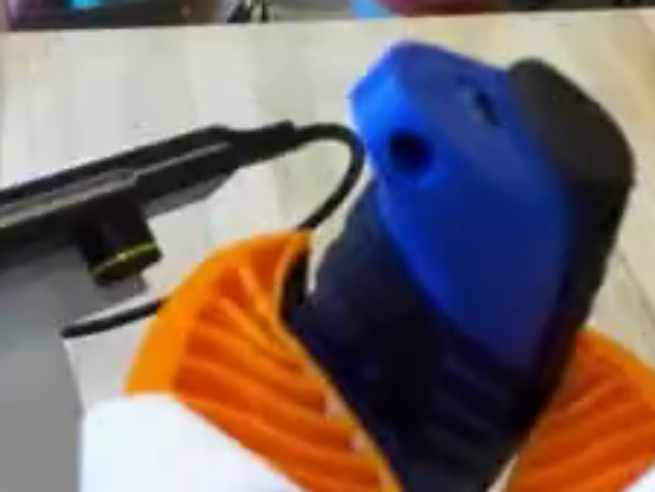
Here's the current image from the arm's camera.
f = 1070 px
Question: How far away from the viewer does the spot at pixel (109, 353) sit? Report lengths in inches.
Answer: 25.4 in

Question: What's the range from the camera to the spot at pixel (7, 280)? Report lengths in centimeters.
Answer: 28.4 cm

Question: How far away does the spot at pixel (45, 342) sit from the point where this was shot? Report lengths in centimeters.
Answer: 29.1 cm

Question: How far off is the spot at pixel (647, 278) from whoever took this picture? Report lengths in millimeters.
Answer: 714 mm

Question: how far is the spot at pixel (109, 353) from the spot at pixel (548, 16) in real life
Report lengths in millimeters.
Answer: 539 mm

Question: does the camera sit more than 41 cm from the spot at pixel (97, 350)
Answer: yes

